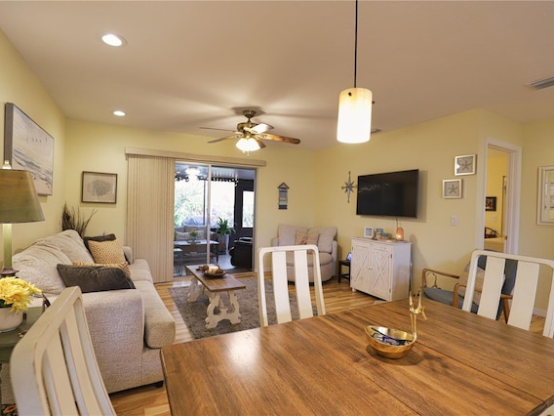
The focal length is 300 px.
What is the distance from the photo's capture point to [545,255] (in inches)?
151

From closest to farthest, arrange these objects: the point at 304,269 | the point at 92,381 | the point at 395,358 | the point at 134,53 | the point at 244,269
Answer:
the point at 92,381 < the point at 395,358 < the point at 304,269 < the point at 134,53 < the point at 244,269

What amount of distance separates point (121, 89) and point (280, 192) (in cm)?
351

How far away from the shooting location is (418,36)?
2121mm

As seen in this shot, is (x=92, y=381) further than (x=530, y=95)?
No

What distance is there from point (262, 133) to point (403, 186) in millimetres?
2159

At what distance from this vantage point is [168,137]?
16.4 ft

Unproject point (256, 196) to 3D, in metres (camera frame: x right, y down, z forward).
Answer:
(-0.41, -0.22, 5.88)

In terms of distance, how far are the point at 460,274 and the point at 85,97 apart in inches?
187

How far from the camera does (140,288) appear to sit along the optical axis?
297 centimetres

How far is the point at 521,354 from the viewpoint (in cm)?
122

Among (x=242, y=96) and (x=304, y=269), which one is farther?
(x=242, y=96)

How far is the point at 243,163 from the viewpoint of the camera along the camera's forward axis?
559 cm

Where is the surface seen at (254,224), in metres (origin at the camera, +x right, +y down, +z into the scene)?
(-0.45, 0.32, 5.91)

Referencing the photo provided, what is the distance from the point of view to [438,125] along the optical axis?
13.1ft

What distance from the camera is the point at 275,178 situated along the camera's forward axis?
602cm

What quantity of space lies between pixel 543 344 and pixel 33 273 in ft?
9.37

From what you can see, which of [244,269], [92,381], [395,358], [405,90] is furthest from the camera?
[244,269]

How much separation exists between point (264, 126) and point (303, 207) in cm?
322

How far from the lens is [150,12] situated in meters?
1.91

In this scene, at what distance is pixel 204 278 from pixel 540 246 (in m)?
4.20

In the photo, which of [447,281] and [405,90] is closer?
[405,90]

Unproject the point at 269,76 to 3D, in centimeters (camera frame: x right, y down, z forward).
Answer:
(-7, -121, 279)
